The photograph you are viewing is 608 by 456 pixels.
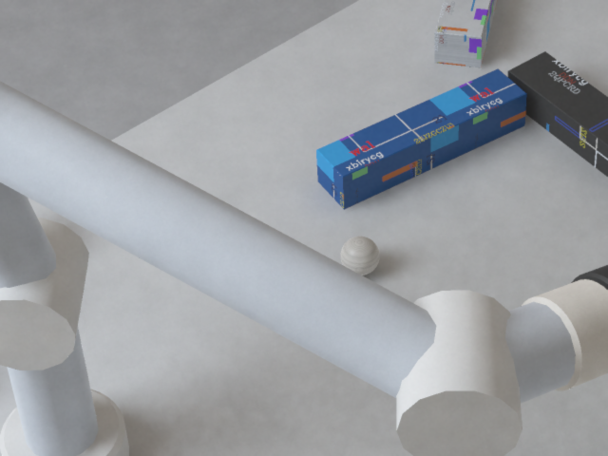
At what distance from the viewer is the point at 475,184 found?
156.5 cm

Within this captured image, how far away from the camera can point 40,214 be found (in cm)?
156.5

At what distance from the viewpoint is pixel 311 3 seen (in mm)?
2899

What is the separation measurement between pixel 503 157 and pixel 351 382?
298 millimetres

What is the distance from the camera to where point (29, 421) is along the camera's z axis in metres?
1.30

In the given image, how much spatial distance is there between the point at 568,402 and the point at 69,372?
1.300ft

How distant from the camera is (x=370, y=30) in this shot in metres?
1.73

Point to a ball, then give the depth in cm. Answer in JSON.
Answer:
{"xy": [360, 255], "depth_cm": 146.9}

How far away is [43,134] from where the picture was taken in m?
1.07

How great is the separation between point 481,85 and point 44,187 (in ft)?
2.06

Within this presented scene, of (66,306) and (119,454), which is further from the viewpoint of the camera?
(119,454)

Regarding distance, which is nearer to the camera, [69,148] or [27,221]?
[69,148]

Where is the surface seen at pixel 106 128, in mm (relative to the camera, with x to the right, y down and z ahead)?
(-303, -153, 2697)

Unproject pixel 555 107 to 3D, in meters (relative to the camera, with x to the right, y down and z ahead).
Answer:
(0.227, -0.108, 1.583)

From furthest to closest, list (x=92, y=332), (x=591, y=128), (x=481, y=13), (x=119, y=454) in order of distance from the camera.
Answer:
(x=481, y=13) > (x=591, y=128) > (x=92, y=332) > (x=119, y=454)

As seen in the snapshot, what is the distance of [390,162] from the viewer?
154.5cm

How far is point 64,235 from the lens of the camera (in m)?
1.24

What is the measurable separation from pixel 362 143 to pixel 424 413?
560 mm
